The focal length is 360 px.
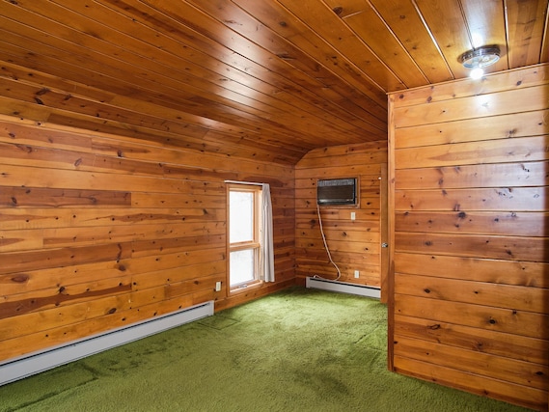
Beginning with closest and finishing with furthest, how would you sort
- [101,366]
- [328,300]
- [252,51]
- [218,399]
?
[252,51] < [218,399] < [101,366] < [328,300]

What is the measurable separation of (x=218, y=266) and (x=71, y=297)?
69.5 inches

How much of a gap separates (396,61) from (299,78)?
647 mm

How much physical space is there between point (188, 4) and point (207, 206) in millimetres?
2949

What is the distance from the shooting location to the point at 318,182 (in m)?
5.61

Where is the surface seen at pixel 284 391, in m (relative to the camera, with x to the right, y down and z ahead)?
(0.07, 1.35, 2.60)

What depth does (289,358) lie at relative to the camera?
10.3 ft

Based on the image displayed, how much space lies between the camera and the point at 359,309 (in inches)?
180

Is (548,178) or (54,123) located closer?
(548,178)

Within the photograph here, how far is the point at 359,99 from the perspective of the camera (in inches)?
121

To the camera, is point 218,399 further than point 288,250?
No

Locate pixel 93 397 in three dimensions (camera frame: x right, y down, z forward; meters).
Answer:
(-1.28, 1.34, 2.49)

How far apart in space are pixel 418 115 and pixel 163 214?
266 cm

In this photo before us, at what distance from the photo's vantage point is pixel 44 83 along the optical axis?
8.00 ft

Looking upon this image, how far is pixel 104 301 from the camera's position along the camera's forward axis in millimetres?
3278

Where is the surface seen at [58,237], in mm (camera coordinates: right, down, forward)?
(-1812, 266, 2960)

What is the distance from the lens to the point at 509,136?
2.38 m

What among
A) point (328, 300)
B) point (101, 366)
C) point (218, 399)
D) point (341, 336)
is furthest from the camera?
point (328, 300)

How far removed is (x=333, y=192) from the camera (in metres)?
5.43

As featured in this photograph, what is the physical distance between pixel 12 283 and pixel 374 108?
133 inches

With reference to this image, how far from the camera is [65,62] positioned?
7.04ft

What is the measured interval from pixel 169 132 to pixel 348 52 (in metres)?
2.16

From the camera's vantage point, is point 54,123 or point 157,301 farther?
point 157,301
